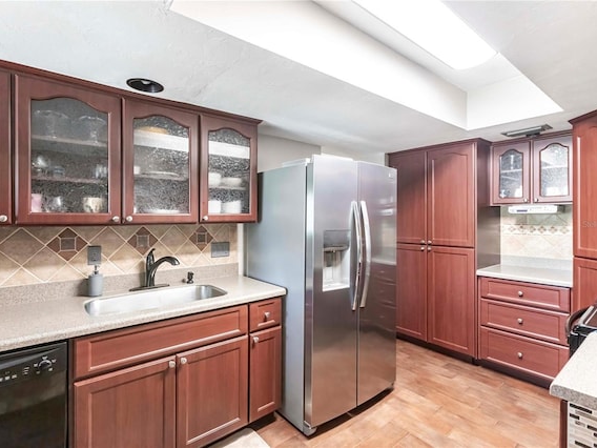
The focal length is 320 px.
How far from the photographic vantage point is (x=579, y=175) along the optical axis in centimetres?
243

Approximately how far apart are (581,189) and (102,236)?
3.35 m

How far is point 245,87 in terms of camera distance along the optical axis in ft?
5.79

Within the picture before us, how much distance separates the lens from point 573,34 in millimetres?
1342

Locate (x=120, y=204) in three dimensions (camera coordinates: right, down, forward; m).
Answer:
(-1.03, -0.11, 1.79)

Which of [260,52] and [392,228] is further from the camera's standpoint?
[392,228]

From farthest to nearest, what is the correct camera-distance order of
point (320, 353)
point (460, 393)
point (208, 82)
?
1. point (460, 393)
2. point (320, 353)
3. point (208, 82)

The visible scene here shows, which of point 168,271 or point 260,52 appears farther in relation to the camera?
point 168,271

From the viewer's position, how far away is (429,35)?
1638 mm

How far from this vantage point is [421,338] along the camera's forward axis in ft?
11.2

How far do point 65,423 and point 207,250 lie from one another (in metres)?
1.33

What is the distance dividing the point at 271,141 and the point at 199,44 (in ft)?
5.05

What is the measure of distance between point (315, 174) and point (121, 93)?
1223 millimetres

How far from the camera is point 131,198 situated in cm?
183

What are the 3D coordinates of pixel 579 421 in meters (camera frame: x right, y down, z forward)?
(0.71, 0.50, 0.84)

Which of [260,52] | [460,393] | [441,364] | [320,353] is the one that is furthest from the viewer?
[441,364]

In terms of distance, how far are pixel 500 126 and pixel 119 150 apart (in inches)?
110

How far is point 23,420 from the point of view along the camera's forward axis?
1.27 meters

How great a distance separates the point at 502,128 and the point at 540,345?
180 centimetres

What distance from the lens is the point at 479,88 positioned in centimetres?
262

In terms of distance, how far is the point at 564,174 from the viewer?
9.33 feet

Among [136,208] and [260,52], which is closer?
[260,52]

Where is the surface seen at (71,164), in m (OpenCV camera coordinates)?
(-1.21, -0.32, 1.64)
